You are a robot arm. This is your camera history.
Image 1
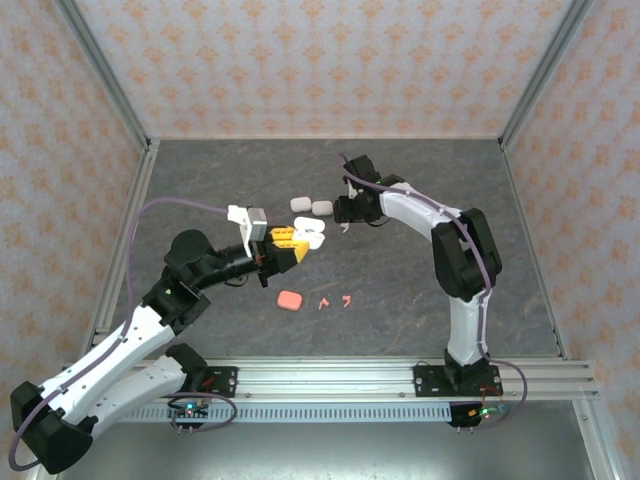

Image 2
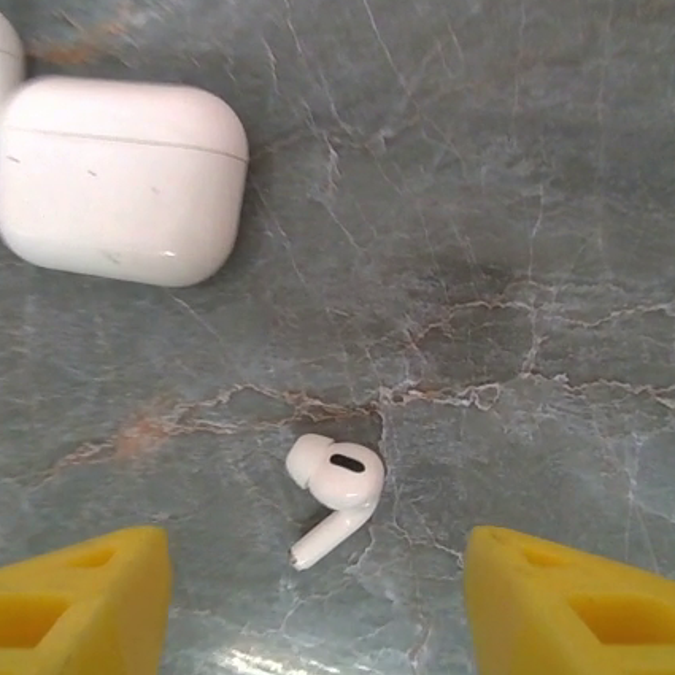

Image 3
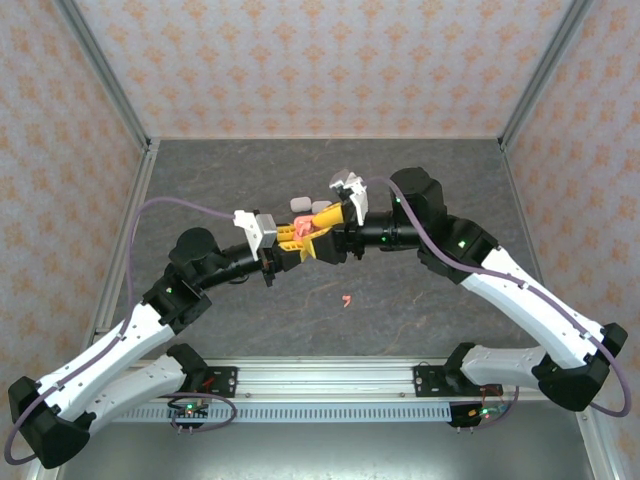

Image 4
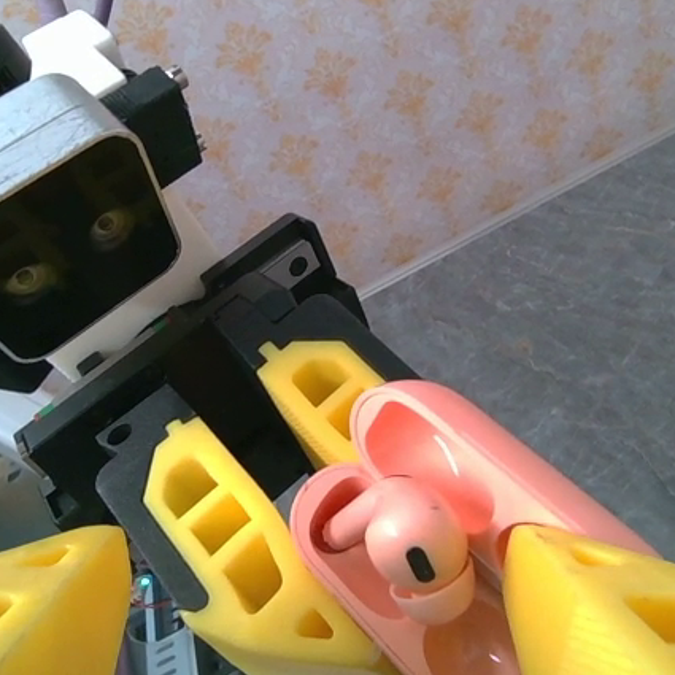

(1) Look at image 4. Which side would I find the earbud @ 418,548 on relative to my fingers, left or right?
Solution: Right.
